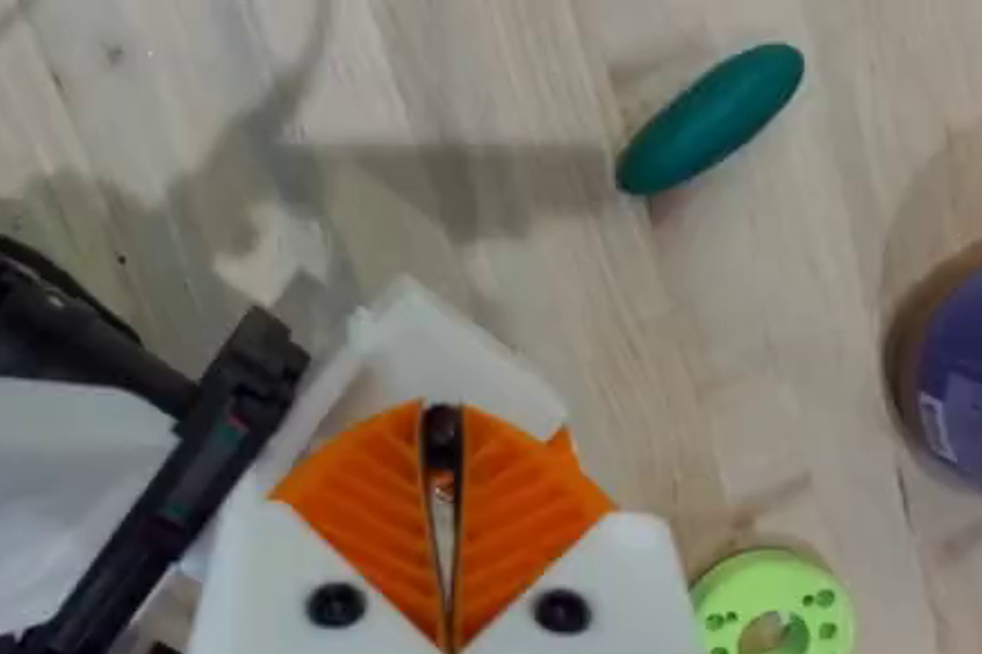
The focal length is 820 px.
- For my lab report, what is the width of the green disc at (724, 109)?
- 3.3 centimetres
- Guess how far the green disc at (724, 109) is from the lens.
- 34.5 centimetres
